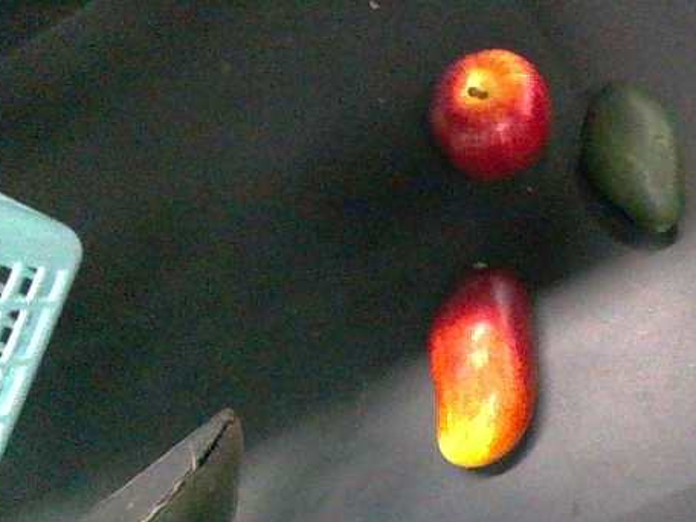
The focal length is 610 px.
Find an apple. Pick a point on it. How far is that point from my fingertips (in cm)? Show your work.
Where the fingertips would meet: at (489, 437), depth ≈ 10.0 cm
Apple: at (490, 112), depth ≈ 37.3 cm
Forward = object depth − fingertip depth = 37.3 − 10.0 = 27.3 cm
Right of the fingertips ≈ 2.2 cm
Down from the fingertips ≈ -13.8 cm
Straight-line distance = √(forward² + right² + down²) = √(27.3² + 2.2² + (-13.8)²) = 30.7 cm
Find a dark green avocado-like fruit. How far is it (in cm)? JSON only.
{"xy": [632, 154], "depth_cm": 36.2}
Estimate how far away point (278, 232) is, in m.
0.472
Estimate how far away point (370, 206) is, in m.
0.455
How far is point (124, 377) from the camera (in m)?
0.474
